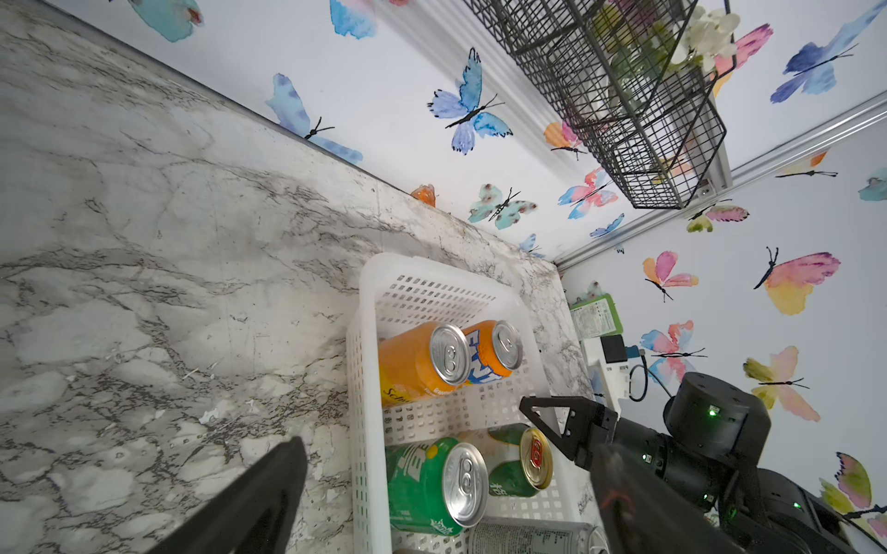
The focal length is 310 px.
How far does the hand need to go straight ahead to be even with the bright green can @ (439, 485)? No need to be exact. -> About 0.08 meters
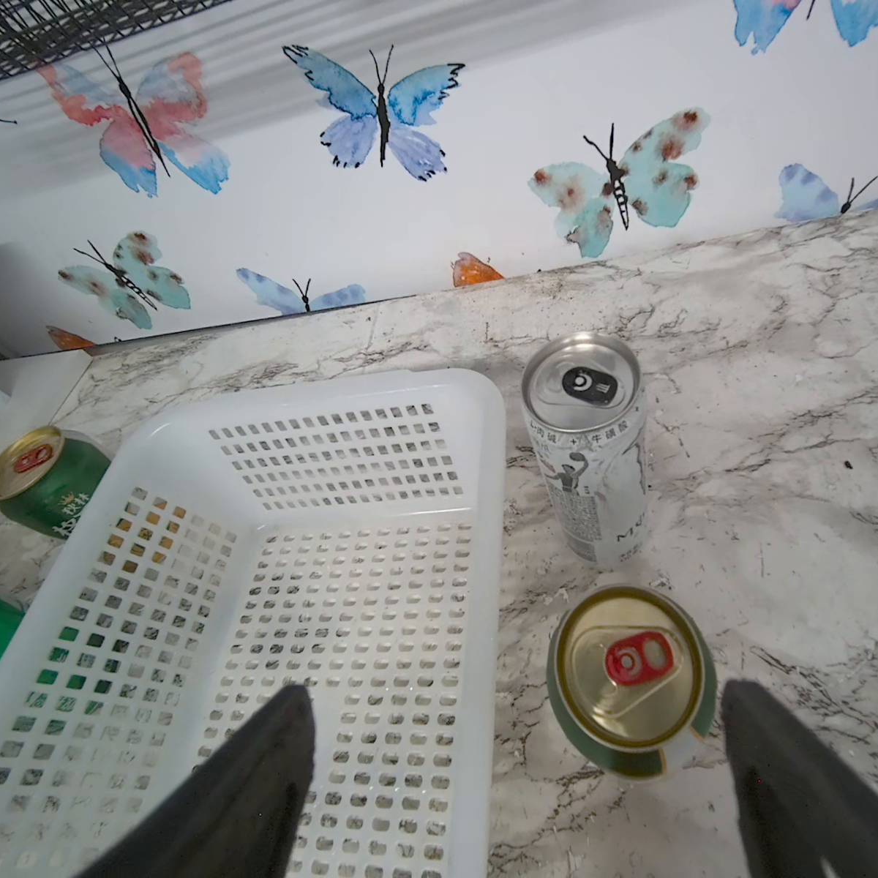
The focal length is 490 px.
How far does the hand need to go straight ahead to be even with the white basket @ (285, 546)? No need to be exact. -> About 0.24 meters
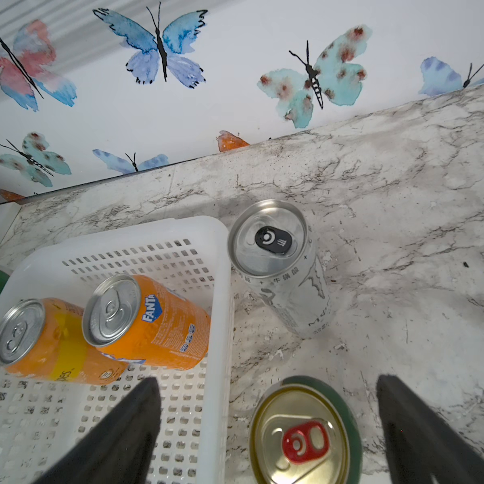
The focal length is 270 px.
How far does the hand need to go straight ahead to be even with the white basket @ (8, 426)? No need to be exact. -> About 0.09 meters
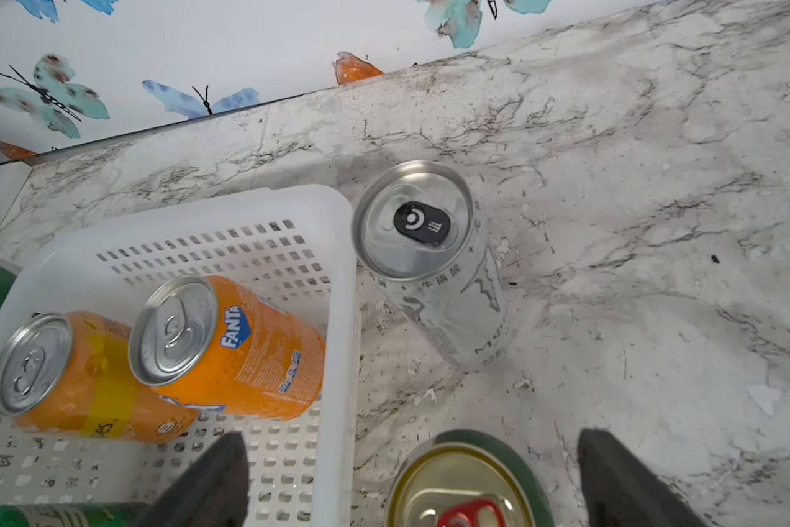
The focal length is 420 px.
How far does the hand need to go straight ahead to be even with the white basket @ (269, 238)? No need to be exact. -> About 0.18 meters
